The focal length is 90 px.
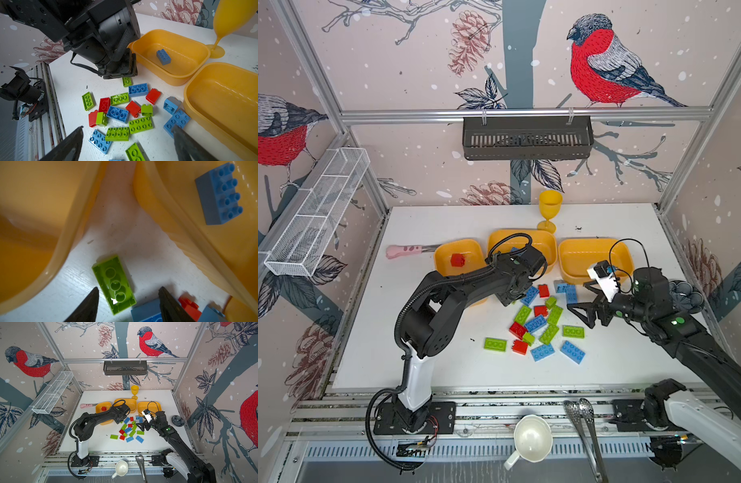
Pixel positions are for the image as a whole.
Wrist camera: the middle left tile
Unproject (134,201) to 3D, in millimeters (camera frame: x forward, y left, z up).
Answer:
(115, -8, 45)

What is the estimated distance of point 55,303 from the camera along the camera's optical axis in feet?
0.364

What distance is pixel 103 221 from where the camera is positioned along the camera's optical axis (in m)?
0.111

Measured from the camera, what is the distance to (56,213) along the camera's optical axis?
3.86 inches

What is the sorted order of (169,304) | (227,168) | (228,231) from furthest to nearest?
1. (228,231)
2. (227,168)
3. (169,304)

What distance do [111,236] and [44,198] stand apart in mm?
78

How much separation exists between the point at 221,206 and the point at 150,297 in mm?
146

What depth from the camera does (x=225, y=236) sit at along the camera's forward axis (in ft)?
0.473

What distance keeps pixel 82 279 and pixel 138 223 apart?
98 millimetres

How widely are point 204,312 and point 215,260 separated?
0.151 meters

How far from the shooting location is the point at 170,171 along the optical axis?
116 mm

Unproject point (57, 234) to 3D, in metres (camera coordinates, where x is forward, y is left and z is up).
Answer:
(0.100, 0.079, 0.005)

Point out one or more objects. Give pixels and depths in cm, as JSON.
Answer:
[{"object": "upturned green brick", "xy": [114, 285], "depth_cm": 11.3}]

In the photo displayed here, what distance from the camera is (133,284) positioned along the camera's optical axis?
0.420 feet

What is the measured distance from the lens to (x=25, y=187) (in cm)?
9.1

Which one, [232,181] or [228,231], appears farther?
[228,231]

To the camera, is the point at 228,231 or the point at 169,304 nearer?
the point at 169,304

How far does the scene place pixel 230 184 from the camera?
4.24 inches
